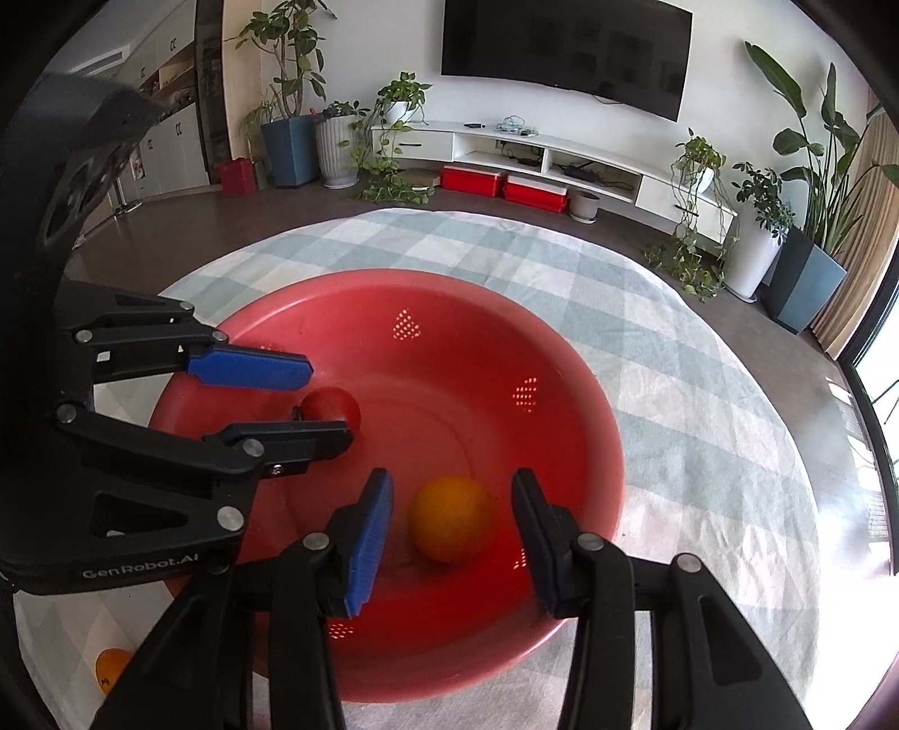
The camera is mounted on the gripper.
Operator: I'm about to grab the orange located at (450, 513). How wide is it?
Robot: 3.5 centimeters
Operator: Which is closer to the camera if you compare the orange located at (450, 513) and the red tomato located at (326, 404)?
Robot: the orange
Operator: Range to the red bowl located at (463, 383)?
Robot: 19.2 centimeters
